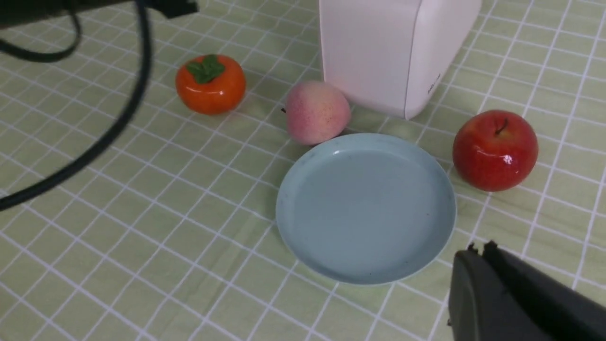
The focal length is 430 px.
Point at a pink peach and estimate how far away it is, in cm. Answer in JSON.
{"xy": [318, 112], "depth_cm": 47.4}
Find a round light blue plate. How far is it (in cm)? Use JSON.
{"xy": [367, 204], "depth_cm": 46.8}
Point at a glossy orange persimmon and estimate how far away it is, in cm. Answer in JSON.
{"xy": [211, 79], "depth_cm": 54.4}
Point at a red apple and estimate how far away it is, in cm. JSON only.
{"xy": [495, 146], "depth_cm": 40.8}
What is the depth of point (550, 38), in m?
0.586
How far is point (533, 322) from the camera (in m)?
0.080
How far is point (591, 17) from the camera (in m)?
0.599
